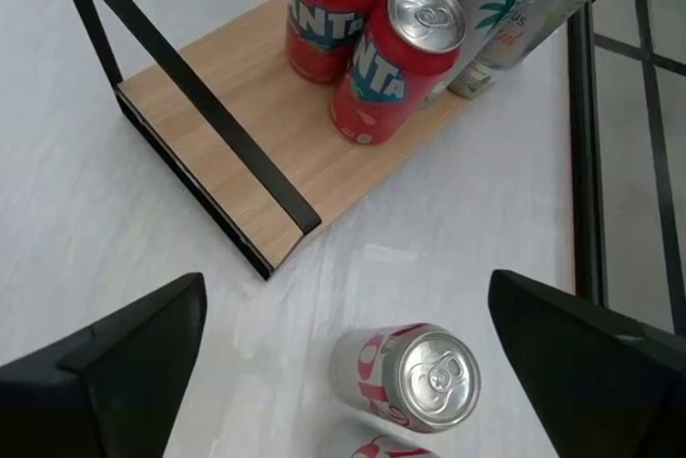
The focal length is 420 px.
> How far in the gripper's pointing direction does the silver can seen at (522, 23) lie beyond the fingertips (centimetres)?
24.4
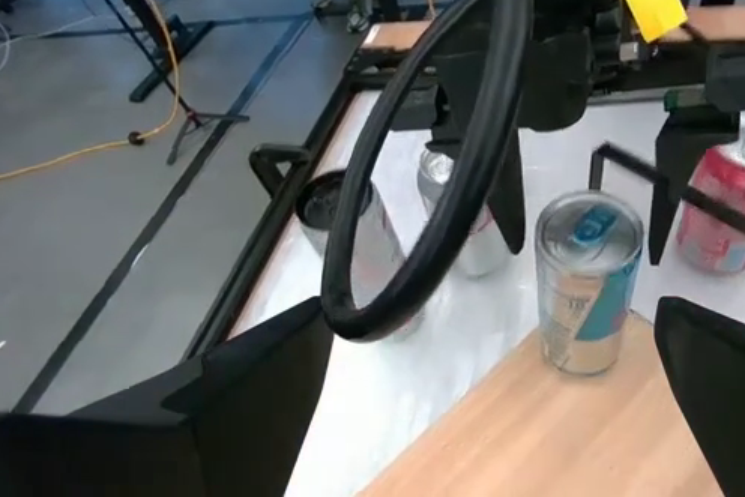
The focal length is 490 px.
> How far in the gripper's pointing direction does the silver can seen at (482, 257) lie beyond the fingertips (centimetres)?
29.4
